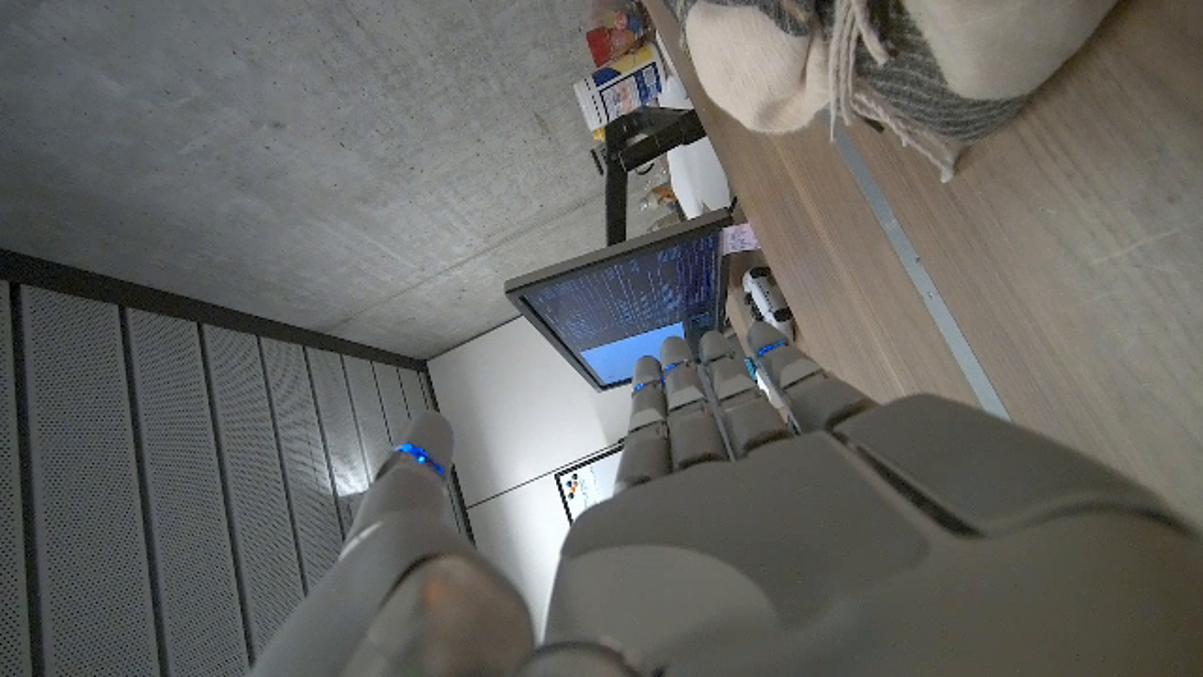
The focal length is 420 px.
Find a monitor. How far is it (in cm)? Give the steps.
Pixel: (636, 292)
Edge pixels: (547, 339), (725, 278)
Size in the image = sqrt((725 - 547)^2 + (339 - 278)^2) = 188 px
Real size ≈ 36.3 cm
Distance from the camera = focal length * real size / size in the image = 420 * 36.3 / 188 = 81.1 cm
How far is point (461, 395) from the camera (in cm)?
250.0
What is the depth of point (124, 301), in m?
1.199
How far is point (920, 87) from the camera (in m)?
0.183
